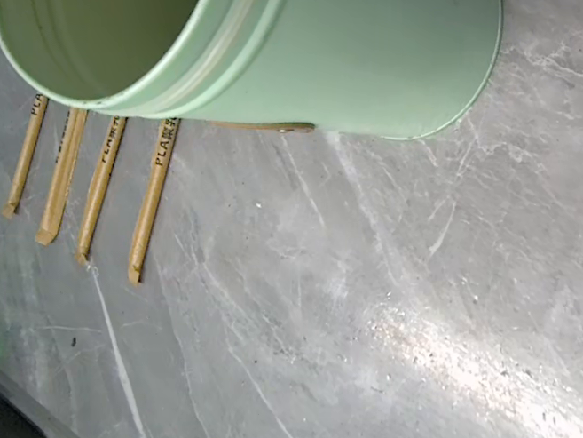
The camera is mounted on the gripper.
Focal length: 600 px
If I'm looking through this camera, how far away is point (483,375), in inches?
10.6
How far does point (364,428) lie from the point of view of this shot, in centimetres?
31.4
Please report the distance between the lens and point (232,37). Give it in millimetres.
154
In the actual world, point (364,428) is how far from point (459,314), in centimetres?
7.7
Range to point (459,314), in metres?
0.276
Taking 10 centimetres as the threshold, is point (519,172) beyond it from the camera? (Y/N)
Y
